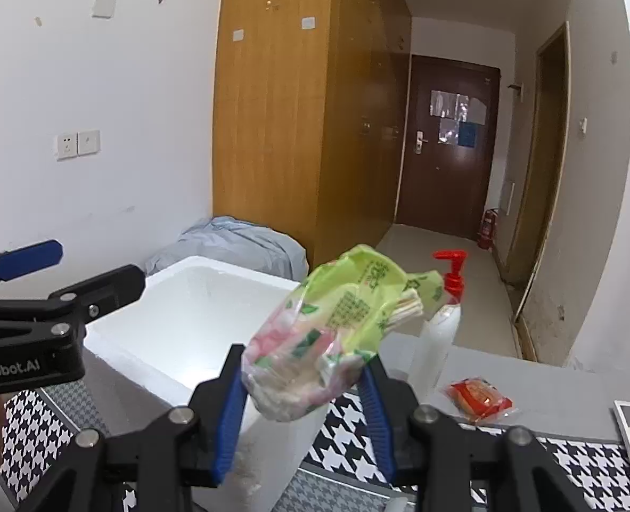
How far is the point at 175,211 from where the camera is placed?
141.3 centimetres

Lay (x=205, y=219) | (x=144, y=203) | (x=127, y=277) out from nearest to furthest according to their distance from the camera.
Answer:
(x=127, y=277) < (x=144, y=203) < (x=205, y=219)

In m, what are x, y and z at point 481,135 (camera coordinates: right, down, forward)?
(1.865, -1.359, 3.130)

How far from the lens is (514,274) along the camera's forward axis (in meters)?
2.448

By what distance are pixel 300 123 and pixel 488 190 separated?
2.838 meters

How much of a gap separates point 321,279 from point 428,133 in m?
3.771

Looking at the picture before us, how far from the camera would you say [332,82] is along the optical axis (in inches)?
50.98

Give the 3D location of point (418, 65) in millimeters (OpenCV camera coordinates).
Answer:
(1196, -2171, 3136)

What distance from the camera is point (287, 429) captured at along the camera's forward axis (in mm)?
206

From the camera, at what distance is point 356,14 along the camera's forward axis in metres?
1.370

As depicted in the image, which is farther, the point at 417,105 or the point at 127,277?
the point at 417,105

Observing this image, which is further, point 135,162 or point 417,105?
point 417,105

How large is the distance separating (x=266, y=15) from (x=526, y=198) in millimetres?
2278

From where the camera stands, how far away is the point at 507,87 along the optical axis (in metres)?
2.741

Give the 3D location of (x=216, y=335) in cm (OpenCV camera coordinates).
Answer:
(-11.0, 8.9, 34.6)

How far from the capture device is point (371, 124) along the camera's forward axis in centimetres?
205.6

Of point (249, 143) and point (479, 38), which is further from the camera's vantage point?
point (479, 38)

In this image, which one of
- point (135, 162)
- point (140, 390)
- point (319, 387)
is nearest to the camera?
point (319, 387)

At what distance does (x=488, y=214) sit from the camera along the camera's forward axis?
10.698 ft

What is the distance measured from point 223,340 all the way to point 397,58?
9.906 ft

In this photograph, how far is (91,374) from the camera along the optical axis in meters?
0.196

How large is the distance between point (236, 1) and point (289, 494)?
1807 mm

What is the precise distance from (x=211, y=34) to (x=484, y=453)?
175.1cm
